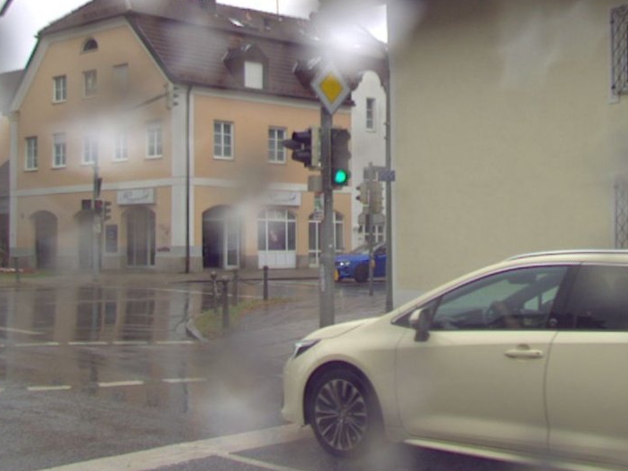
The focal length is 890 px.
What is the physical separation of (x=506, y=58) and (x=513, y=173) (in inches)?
81.1

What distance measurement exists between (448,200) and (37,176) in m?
31.8

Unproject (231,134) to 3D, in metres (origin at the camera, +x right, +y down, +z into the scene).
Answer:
(-3.67, -4.38, 39.76)

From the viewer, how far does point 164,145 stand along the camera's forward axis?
38.5 m

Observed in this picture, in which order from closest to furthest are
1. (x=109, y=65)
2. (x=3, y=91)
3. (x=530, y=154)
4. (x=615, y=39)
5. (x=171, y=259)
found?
(x=615, y=39) < (x=530, y=154) < (x=171, y=259) < (x=109, y=65) < (x=3, y=91)

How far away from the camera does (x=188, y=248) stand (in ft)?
124

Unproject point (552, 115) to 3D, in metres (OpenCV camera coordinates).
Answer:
(4.18, -2.04, 15.54)

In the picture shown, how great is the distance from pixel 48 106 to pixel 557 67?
109ft

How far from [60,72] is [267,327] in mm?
31009

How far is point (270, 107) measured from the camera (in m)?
41.0

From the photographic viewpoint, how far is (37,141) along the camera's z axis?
4426 centimetres

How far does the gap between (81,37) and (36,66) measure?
3.68 m

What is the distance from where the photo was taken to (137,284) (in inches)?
1360

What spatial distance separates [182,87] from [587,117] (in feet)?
82.2

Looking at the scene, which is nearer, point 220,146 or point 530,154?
point 530,154

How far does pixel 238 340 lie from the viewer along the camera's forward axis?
47.4ft

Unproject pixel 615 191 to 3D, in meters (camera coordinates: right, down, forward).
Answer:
(5.02, -0.71, 14.77)

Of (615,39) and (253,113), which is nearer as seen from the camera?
(615,39)

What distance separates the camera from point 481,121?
16.5m

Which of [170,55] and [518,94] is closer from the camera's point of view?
[518,94]

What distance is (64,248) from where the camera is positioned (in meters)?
42.7

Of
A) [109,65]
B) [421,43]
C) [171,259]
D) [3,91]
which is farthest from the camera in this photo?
[3,91]

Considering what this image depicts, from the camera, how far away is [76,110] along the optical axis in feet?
139
